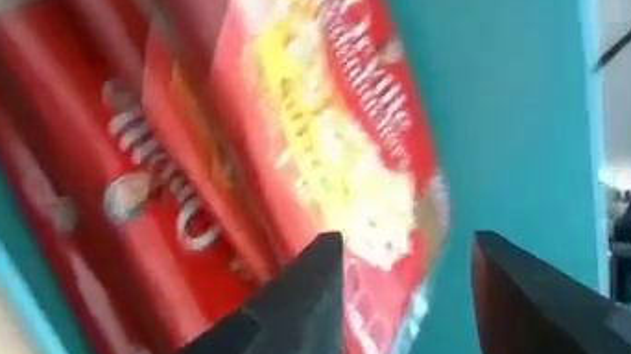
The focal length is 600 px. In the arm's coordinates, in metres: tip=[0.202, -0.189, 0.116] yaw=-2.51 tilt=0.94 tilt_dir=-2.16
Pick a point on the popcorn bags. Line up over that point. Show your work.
Popcorn bags: at (270, 131)
Going straight down, the gripper lands at: (146, 202)
Offset right in the picture ≈ 0.018 m
Offset up in the picture ≈ 0.019 m
Picture right, in the arm's axes = (cos(yaw), sin(yaw)) = (cos(-2.51), sin(-2.51)) = (-0.807, -0.590)
Picture up, in the arm's axes = (-sin(yaw), cos(yaw)) = (0.590, -0.807)
Move = offset right × picture right + offset up × picture up = 0.018 × (-0.807, -0.590) + 0.019 × (0.590, -0.807) = (-0.003, -0.026) m
New position = tip + move = (0.202, -0.189) + (-0.003, -0.026) = (0.199, -0.215) m
Length of the move = √((-0.003)² + (-0.026)²) = 0.026 m
Lined up to begin with (within 0.02 m)? 0.026 ≥ 0.02, so no
